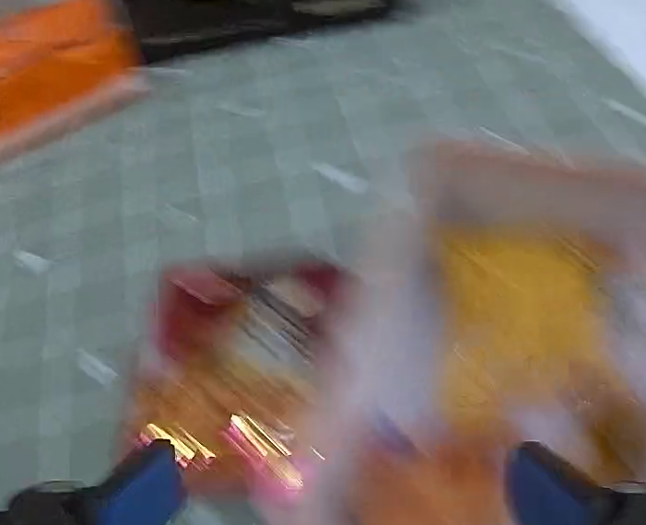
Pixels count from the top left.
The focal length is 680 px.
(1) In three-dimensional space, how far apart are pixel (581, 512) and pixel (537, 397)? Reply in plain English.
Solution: Best guess: 179 mm.
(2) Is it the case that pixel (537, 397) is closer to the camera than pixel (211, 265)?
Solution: Yes.
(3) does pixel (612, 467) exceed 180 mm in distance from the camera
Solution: Yes.
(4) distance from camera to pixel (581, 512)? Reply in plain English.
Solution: Roughly 92 mm from the viewpoint.
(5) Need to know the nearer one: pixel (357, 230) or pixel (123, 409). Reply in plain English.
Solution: Pixel (123, 409).
